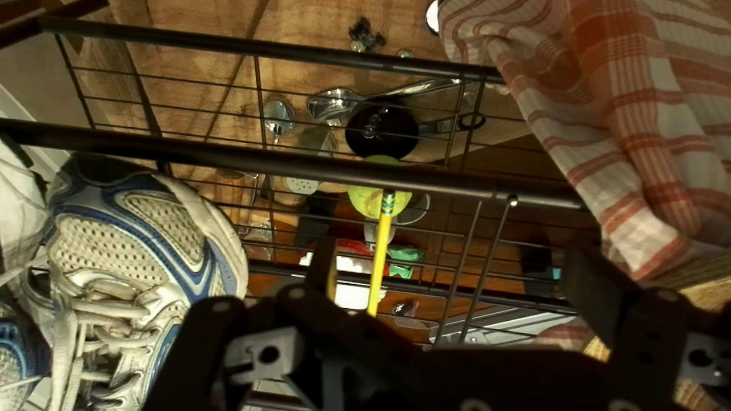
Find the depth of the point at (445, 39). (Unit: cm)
Approximately 41 cm
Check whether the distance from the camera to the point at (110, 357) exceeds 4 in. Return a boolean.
True
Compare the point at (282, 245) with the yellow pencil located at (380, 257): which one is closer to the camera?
The yellow pencil located at (380, 257)
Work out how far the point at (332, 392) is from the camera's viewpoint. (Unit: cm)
Approximately 10 cm
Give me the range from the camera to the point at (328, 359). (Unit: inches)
Approximately 4 in
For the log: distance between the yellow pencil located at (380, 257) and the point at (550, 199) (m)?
Approximately 0.11 m
